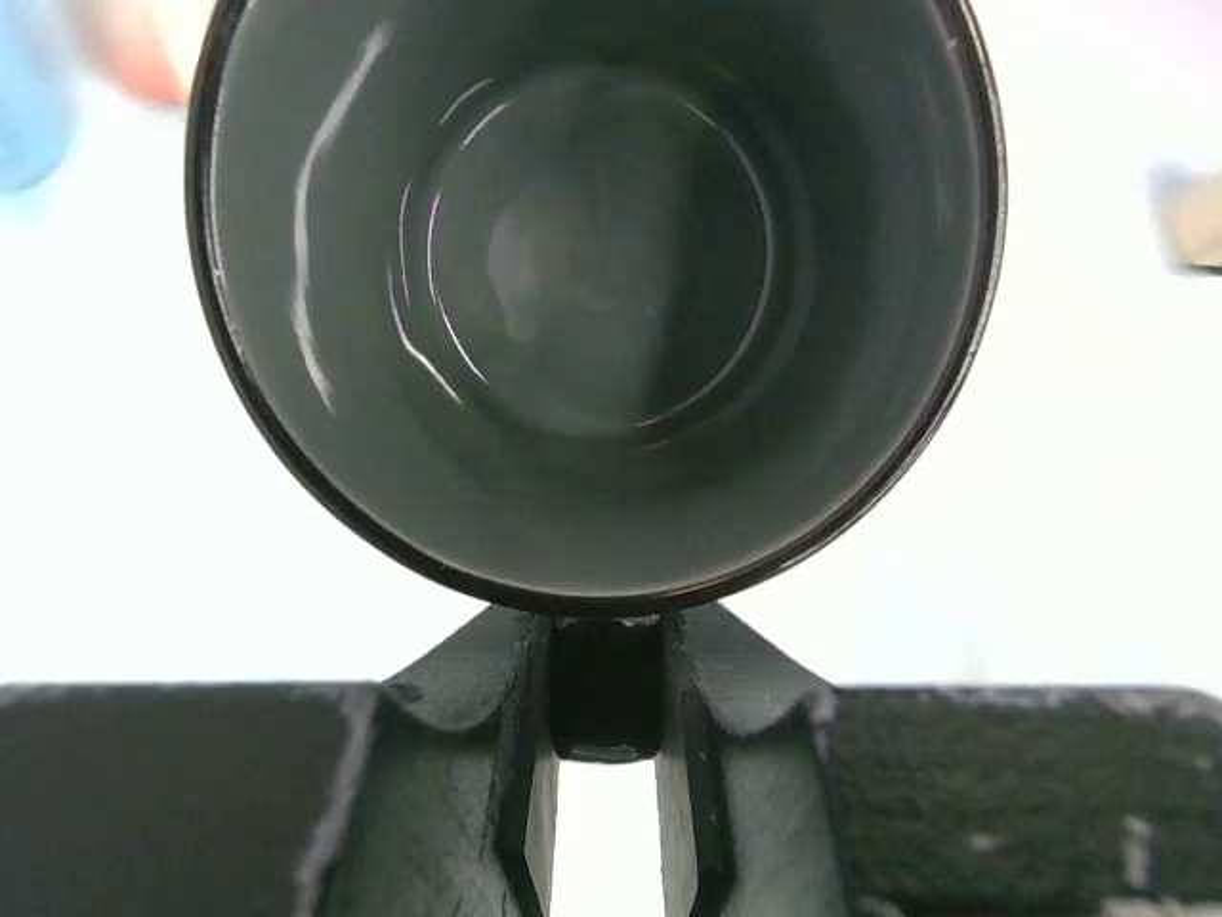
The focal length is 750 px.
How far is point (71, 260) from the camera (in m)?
0.354
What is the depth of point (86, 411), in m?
0.339
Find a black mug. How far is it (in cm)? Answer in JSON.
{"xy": [596, 295], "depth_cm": 12.3}
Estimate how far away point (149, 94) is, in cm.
36.8
